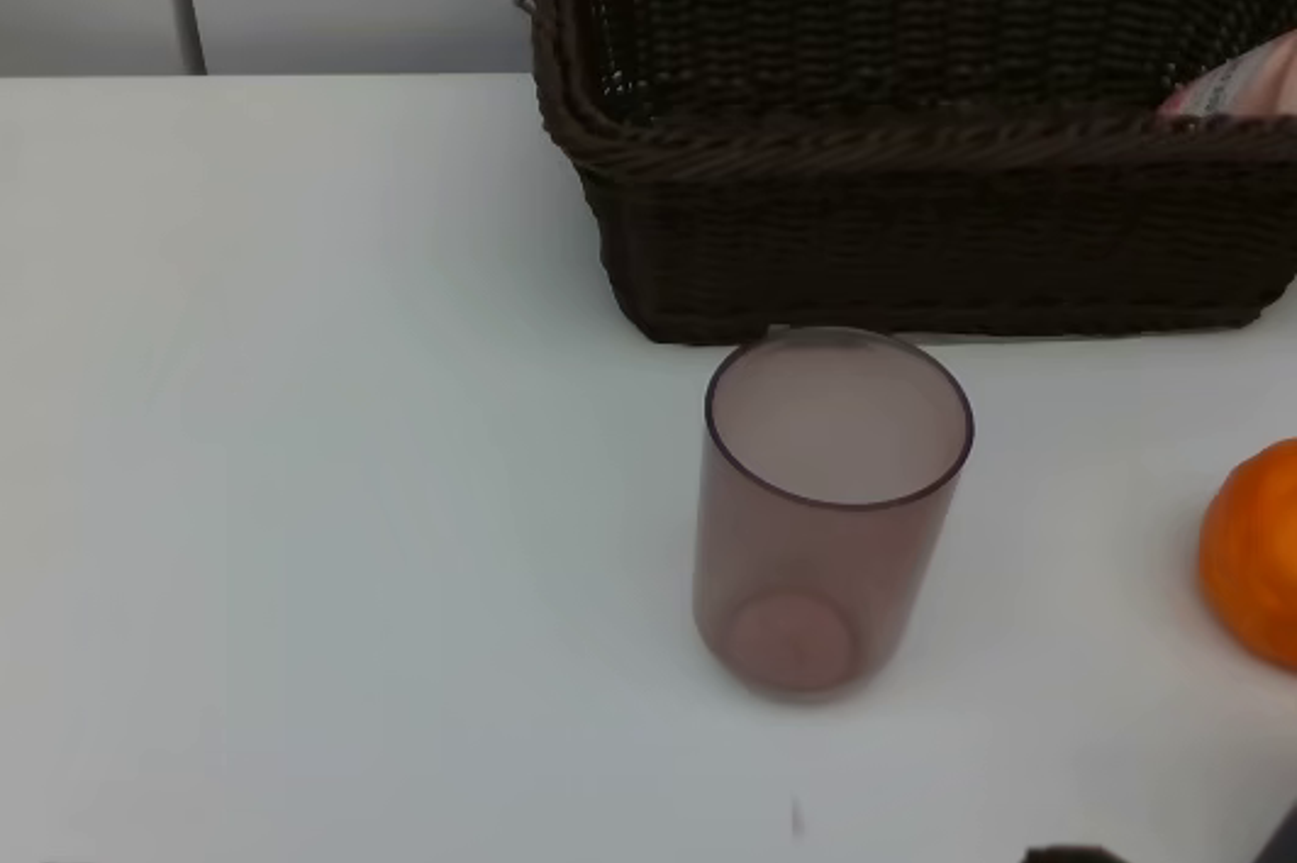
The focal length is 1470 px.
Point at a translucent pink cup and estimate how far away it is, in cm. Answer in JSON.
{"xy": [839, 430], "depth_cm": 40.8}
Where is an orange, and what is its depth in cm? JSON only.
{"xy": [1251, 520], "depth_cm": 43.4}
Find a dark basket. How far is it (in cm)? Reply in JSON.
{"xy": [866, 137], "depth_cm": 45.7}
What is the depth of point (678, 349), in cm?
53.7
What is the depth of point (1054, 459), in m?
0.502
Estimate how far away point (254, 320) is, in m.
0.546
